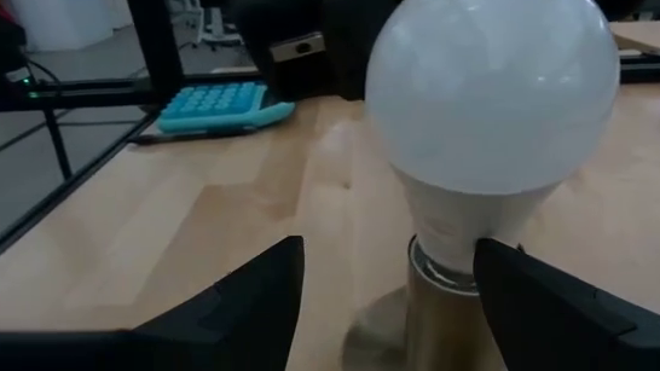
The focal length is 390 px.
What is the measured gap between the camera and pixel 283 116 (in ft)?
1.473

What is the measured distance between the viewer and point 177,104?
0.462 meters

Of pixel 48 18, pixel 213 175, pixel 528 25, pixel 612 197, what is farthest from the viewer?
pixel 48 18

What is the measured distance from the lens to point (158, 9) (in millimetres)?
493

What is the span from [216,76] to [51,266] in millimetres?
369

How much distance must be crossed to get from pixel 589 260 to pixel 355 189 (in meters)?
0.172

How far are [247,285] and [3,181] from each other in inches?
94.78

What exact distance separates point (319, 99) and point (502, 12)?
1.474ft

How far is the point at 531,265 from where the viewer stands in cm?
8.3

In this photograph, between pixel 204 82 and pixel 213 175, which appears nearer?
pixel 213 175

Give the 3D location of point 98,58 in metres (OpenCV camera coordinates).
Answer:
(-2.115, -1.163, 3.668)

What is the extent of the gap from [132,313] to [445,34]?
22.8cm

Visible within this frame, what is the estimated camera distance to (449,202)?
95 millimetres

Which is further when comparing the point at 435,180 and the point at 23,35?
the point at 23,35

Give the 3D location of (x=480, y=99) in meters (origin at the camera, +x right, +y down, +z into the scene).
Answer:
(0.032, -0.018, 0.081)

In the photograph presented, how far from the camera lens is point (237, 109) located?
43.9cm

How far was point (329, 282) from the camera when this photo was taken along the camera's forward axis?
0.237 m

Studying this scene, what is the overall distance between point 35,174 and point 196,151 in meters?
2.013

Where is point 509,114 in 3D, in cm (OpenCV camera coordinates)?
(3.8, -1.5, 8.1)

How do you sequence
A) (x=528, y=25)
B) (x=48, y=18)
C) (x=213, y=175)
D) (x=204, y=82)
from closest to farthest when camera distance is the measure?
(x=528, y=25) → (x=213, y=175) → (x=204, y=82) → (x=48, y=18)

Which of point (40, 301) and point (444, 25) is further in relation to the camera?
point (40, 301)

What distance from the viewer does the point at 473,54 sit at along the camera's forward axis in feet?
0.263

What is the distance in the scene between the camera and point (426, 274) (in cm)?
13.9
